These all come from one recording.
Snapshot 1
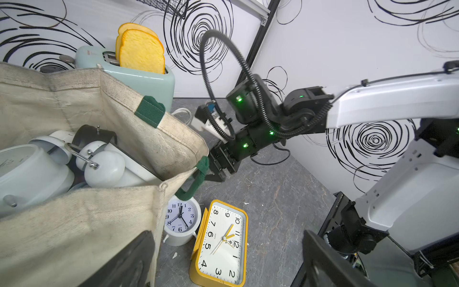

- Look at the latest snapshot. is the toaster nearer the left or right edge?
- left
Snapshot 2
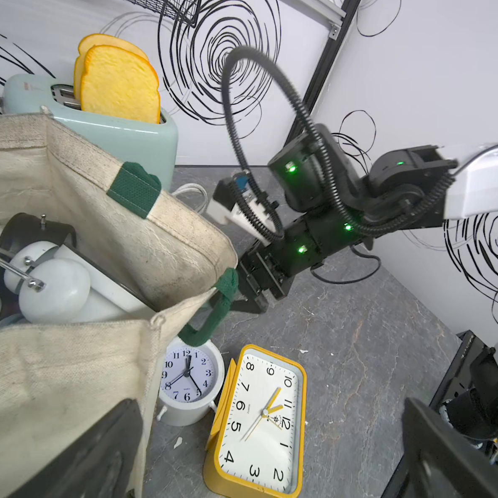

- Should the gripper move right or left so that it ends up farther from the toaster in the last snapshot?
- right
